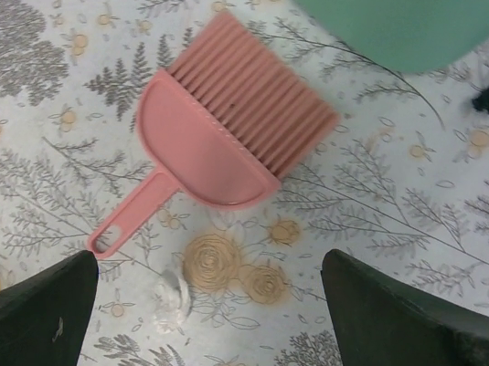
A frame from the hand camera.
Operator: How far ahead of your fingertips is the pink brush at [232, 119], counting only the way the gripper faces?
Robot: Roughly 0.151 metres.
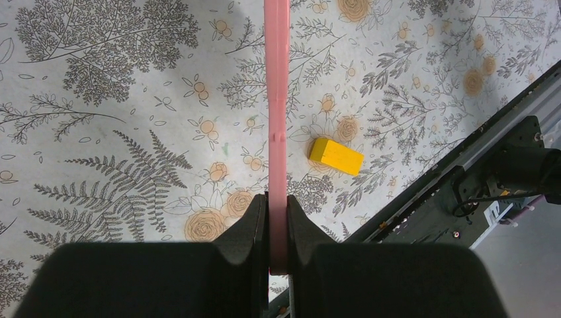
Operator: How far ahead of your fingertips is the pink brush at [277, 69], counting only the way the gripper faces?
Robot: Roughly 0.019 metres.
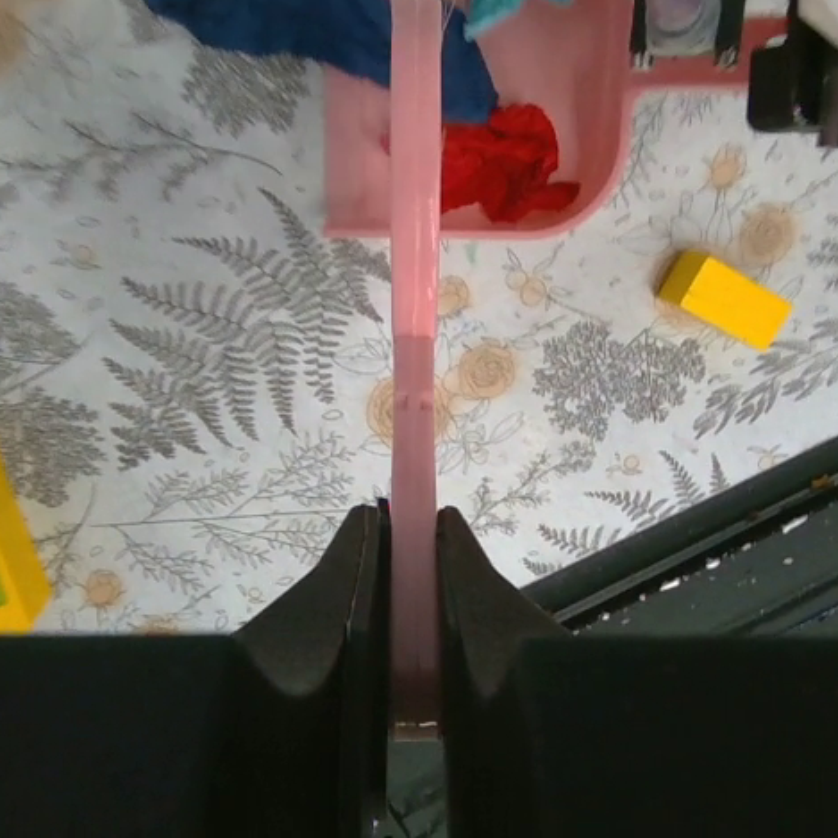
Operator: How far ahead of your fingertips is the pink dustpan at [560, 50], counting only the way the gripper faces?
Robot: Roughly 0.238 metres.
